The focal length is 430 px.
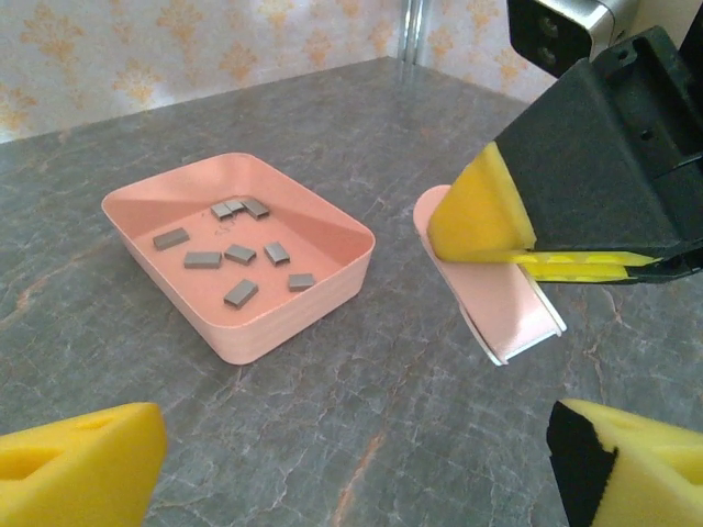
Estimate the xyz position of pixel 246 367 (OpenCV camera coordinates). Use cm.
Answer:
(-6.1, 6.3, 26.5)

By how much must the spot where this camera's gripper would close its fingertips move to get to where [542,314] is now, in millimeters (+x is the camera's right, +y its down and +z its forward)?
(63, -18, 48)

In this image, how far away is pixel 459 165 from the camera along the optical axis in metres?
0.479

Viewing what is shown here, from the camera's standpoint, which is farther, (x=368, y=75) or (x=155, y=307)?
(x=368, y=75)

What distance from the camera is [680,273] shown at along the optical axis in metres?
0.147

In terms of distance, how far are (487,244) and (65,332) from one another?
0.902ft

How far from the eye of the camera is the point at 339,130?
0.534 m

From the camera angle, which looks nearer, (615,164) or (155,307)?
(615,164)

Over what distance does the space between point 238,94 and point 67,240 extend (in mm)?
350

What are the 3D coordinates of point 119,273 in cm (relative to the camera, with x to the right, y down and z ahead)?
(-17.1, 0.7, 32.3)

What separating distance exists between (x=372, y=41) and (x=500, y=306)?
2.414 feet

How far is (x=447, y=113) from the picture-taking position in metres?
0.591

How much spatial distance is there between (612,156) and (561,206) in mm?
18

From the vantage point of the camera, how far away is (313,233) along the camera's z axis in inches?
13.76

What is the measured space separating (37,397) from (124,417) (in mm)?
214

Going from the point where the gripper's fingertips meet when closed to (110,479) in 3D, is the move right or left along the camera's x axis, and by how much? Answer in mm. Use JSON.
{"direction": "left", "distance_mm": 44}

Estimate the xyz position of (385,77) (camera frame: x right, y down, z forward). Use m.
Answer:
(0.063, -0.304, 0.700)

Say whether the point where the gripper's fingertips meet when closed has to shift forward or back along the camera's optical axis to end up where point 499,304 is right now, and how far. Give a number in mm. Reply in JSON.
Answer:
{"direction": "forward", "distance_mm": 49}

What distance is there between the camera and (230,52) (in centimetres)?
59.6

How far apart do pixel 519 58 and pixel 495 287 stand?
66.5cm

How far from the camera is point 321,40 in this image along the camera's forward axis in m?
0.684

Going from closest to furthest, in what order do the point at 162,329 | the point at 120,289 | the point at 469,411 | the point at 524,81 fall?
the point at 469,411, the point at 162,329, the point at 120,289, the point at 524,81

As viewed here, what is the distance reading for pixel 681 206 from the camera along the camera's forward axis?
0.110 metres

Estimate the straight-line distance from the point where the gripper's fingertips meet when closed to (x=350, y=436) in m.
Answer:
0.153

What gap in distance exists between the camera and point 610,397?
0.854 ft

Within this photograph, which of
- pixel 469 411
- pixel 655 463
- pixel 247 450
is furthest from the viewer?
pixel 469 411
